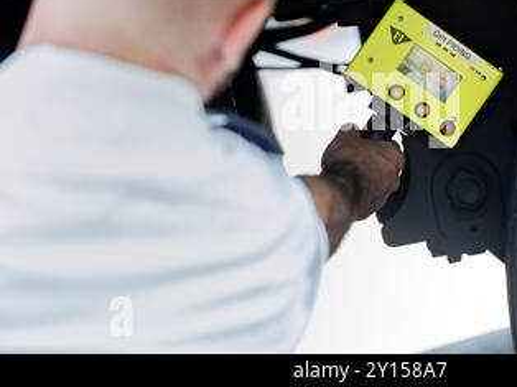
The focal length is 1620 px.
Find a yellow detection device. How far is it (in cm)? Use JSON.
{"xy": [423, 73], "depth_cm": 195.6}
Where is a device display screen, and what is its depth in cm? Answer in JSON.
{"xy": [430, 73], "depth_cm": 195.7}
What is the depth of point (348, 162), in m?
1.918
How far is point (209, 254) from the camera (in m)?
1.477
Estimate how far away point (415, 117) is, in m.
1.968
